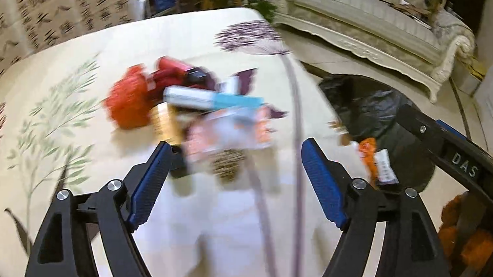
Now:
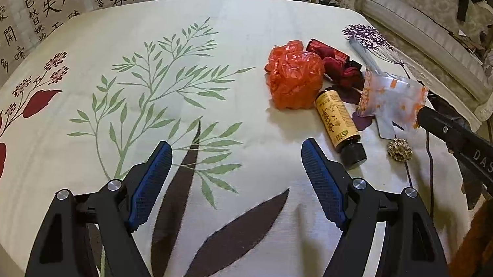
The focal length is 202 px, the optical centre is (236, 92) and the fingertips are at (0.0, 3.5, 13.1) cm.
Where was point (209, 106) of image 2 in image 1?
[78, 134]
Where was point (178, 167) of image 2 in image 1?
[56, 182]
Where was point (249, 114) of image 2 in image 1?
[100, 136]
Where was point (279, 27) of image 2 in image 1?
[152, 47]
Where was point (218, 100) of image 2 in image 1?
[84, 127]
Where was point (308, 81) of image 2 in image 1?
[126, 103]
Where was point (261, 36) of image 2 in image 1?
[130, 62]
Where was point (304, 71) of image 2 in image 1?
[122, 96]
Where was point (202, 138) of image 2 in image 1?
[70, 160]
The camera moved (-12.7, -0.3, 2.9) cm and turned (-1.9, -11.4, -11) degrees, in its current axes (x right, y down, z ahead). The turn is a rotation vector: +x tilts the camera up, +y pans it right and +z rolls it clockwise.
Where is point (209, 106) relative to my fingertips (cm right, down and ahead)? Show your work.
Match in image 1: (78, 134)
Lens distortion: too large to triangulate
Estimated depth ≈ 18.2 cm
Right of the camera = (x − centre x) × depth ÷ focal length = (209 − 236) × 18.2 ÷ 202 = -2.4 cm
Down from the camera = (y − centre y) × depth ÷ focal length = (106 − 92) × 18.2 ÷ 202 = 1.3 cm
From the fingertips = (right, down, depth) − fingertips = (-2.4, 1.3, 18.2) − (0.0, 3.5, 13.1) = (-2.4, -2.2, 5.1) cm
Is that point where the fingertips would close? no
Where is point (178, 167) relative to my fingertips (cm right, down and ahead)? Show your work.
Match in image 1: (56, 182)
Lens distortion: too large to triangulate
Estimated depth ≈ 14.0 cm
Right of the camera ≈ -4.4 cm
Down from the camera ≈ 5.7 cm
From the fingertips = (right, down, depth) − fingertips = (-4.4, 5.7, 14.0) − (0.0, 3.5, 13.1) = (-4.4, 2.2, 0.9) cm
Is that point where the fingertips would close? no
